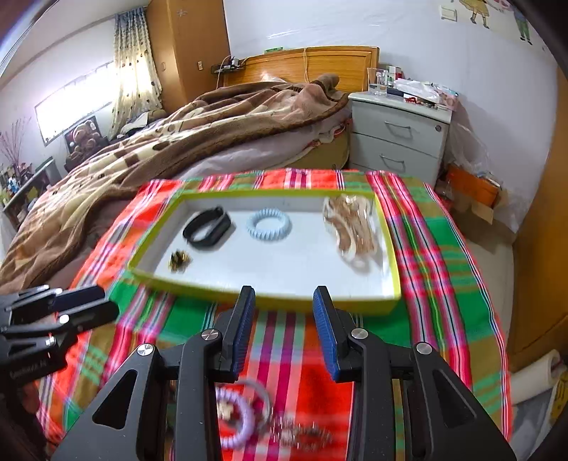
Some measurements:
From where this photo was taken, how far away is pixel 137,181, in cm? 48 cm
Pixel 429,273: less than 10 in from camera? yes
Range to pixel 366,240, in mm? 200 mm
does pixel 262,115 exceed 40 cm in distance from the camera yes
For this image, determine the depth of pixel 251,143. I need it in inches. 23 in
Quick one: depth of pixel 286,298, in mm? 166 mm
